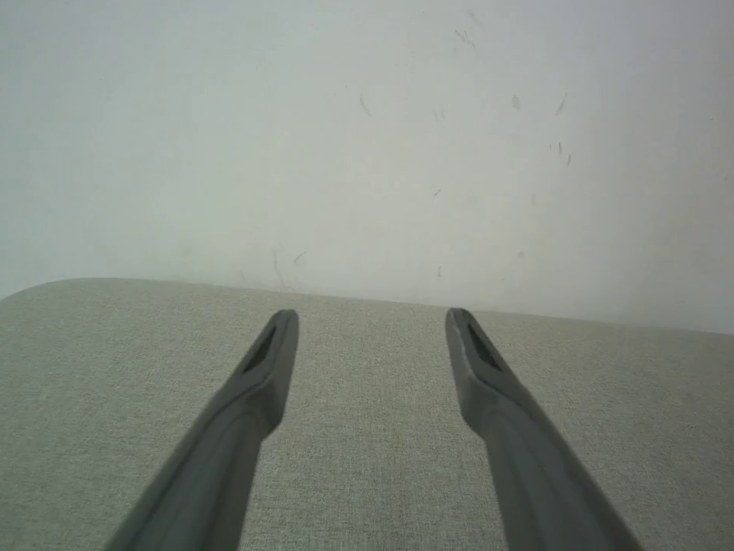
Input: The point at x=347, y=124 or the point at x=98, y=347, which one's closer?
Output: the point at x=98, y=347
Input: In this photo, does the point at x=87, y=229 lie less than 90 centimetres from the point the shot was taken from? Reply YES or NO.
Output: YES
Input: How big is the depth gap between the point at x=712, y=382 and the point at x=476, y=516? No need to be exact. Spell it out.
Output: eleven centimetres
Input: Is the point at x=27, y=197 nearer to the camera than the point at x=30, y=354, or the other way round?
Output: the point at x=30, y=354
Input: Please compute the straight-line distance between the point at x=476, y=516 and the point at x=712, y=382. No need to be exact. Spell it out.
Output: twenty-nine centimetres
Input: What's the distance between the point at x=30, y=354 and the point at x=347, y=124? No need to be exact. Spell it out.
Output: forty-one centimetres
